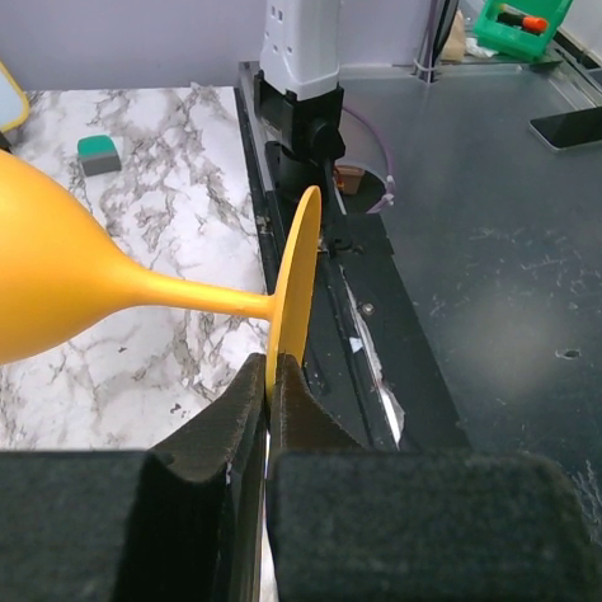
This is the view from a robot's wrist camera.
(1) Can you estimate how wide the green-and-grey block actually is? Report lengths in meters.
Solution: 0.042
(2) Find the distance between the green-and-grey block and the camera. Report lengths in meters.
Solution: 0.588
